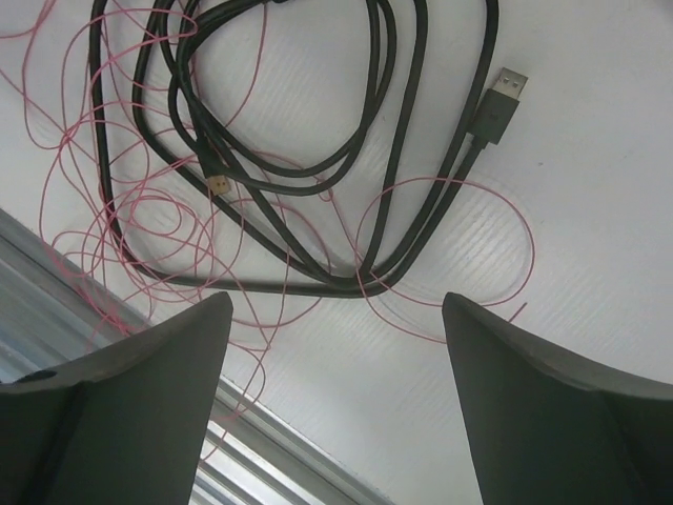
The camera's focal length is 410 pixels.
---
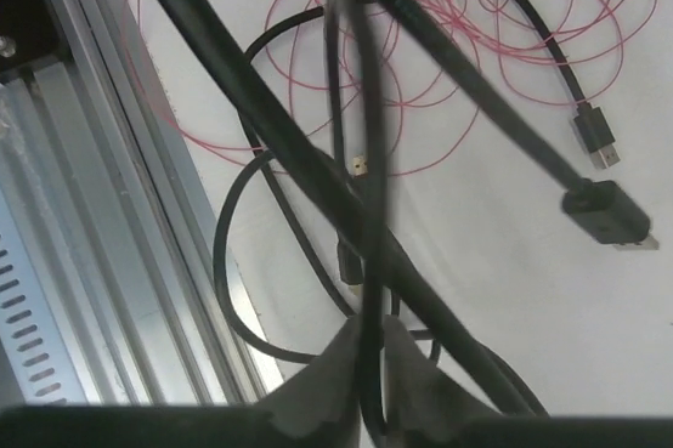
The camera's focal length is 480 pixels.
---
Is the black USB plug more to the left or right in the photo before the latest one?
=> Right.
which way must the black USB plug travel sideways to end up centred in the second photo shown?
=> Left.
